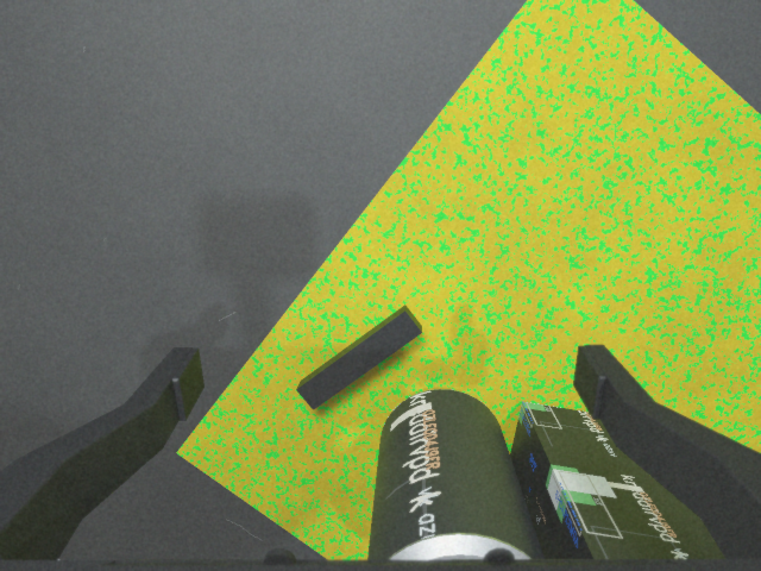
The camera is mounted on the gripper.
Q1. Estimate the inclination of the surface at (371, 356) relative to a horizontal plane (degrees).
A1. 0 deg

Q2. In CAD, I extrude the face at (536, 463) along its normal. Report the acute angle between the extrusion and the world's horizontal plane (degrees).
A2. 0 deg

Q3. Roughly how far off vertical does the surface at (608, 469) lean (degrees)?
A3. 0 deg

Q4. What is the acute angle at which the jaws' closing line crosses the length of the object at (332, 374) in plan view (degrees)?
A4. 37 deg

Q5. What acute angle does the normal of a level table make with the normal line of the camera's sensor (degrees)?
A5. 14 deg

